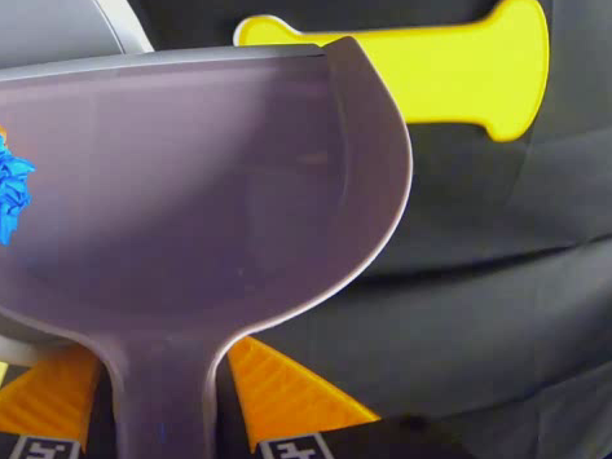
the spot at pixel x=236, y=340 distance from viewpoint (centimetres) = 12
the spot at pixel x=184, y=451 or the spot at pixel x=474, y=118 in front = spot at pixel x=184, y=451
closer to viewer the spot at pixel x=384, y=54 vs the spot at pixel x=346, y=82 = spot at pixel x=346, y=82
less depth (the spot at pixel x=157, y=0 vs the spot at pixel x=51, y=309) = spot at pixel x=51, y=309
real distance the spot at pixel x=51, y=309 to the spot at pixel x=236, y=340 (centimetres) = 6
